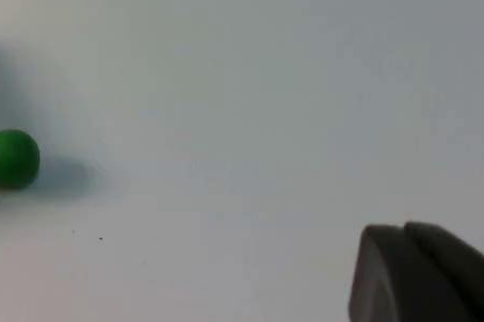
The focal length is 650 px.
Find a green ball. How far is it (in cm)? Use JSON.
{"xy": [11, 155], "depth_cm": 46.7}
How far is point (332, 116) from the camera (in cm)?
52.9
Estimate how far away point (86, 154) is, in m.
0.508
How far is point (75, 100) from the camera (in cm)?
55.1
